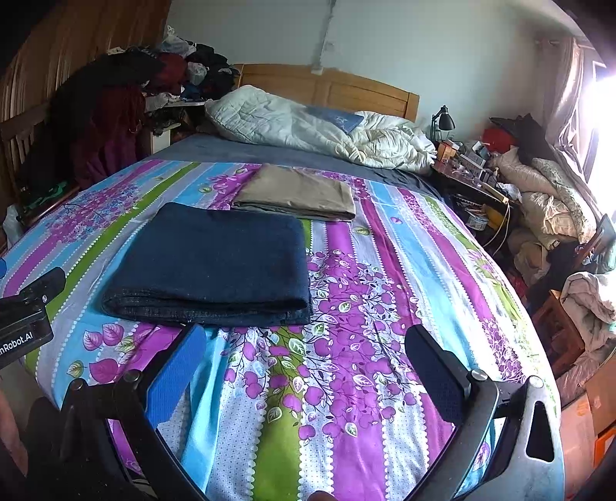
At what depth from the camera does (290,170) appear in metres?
0.771

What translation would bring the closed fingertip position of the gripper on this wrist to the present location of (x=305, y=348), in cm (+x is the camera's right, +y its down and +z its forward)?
(-0.2, 8.5, 16.7)

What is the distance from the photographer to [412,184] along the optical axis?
1.051 m

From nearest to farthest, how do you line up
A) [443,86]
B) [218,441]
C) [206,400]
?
[218,441] → [206,400] → [443,86]

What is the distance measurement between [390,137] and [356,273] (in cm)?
117.5

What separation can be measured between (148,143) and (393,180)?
4.511ft

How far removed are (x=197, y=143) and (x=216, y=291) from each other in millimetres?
1153

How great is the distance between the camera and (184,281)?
0.291m

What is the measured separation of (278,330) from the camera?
0.311 metres

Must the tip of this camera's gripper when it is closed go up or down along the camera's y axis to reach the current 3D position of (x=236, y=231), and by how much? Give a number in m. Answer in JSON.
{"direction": "up", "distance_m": 0.080}

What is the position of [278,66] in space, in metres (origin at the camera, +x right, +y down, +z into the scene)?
(-0.212, -1.451, 1.380)

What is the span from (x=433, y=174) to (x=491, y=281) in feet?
2.893

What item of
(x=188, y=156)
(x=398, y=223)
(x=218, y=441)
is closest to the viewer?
(x=218, y=441)

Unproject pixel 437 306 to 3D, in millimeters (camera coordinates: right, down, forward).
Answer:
(249, 94, 393)

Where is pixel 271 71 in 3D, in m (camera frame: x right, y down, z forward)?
(-0.266, -1.417, 1.403)

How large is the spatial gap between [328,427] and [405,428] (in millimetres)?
96

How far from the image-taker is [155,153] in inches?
35.96

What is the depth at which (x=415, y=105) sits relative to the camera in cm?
141.1

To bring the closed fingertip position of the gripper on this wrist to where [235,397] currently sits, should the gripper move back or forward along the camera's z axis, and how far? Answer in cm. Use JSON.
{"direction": "forward", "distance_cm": 9.1}

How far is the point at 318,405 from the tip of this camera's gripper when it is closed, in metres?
0.167

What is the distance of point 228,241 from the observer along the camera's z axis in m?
0.387

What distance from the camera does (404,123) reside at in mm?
1400

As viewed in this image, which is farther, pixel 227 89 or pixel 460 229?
pixel 227 89

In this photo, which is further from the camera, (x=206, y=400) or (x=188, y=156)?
(x=188, y=156)

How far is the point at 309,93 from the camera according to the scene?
1476 millimetres

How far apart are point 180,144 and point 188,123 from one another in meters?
0.363
